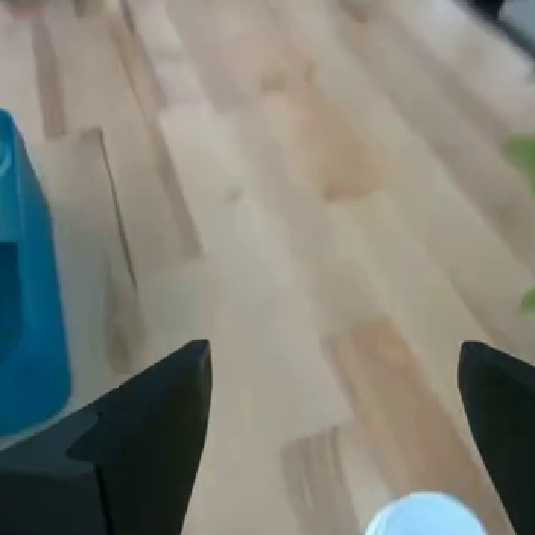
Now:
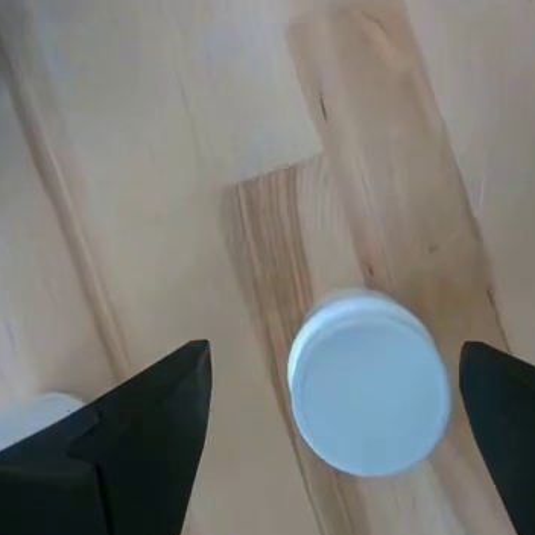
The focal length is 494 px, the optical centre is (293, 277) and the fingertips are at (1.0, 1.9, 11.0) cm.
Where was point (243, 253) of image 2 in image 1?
[301, 499]
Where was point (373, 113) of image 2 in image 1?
[386, 389]
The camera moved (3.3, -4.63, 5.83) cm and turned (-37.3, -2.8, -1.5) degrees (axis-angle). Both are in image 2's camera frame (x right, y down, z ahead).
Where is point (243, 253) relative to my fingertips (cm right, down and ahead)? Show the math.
Match in image 1: (301, 499)
Lens distortion: small
Without the rotation = (301, 499) rotated by (37.3, 2.8, 1.5) degrees = (323, 163)
Parallax in y = 163 - 253 = -90 px
Pixels from centre = 163 - 277 = -114 px
Depth = (focal length × move down - pixels from centre × move ahead) / parallax = (494 × (-4.63) - (-114) × 5.83) / (-90) = (-2287.22 - (-664.62)) / (-90) = -1622.6 / (-90) = 18.0 cm
Right of the camera = (x - centre x) × depth / focal length = (243 - 293) × 18.0 / 494 = -1.8 cm
Down from the camera = (y - centre y) × depth / focal length = (253 - 277) × 18.0 / 494 = -0.9 cm
Offset = (right, down, depth) - fingertips = (-1.8, -0.9, 18.0) - (1.0, 1.9, 11.0) = (-2.8, -2.8, 7.0) cm
Between the fingers? no
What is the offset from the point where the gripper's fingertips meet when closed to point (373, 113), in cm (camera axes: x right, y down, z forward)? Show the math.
Match in image 1: (386, 389)
Lens distortion: small
Without the rotation = (386, 389) rotated by (37.3, 2.8, 1.5) degrees = (421, 54)
Parallax in y = 54 - 113 = -59 px
Pixels from centre = 54 - 277 = -223 px
Depth = (focal length × move down - pixels from centre × move ahead) / parallax = (494 × (-4.63) - (-223) × 5.83) / (-59) = (-2287.22 - (-1300.09)) / (-59) = -987.13 / (-59) = 16.7 cm
Right of the camera = (x - centre x) × depth / focal length = (373 - 293) × 16.7 / 494 = 2.7 cm
Down from the camera = (y - centre y) × depth / focal length = (113 - 277) × 16.7 / 494 = -5.5 cm
Offset = (right, down, depth) - fingertips = (2.7, -5.5, 16.7) - (1.0, 1.9, 11.0) = (1.7, -7.4, 5.7) cm
Between the fingers? no
